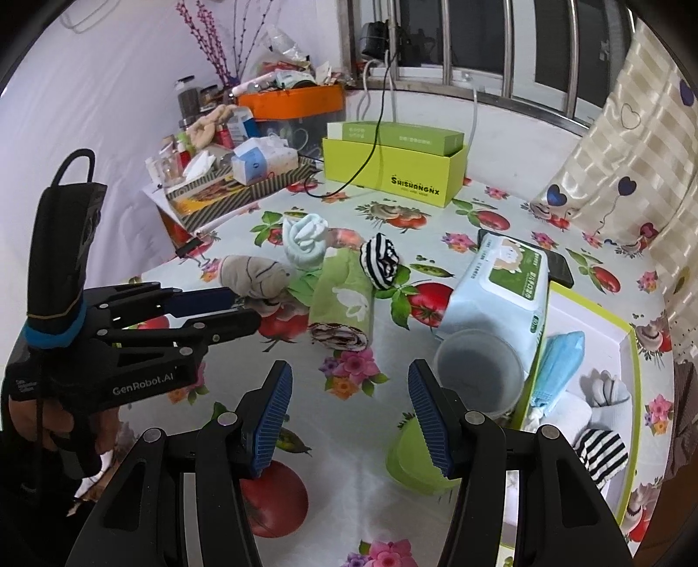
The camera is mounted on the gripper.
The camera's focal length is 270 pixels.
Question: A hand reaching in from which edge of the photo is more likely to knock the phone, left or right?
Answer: right

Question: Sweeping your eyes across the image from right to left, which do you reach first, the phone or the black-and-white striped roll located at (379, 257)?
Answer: the phone

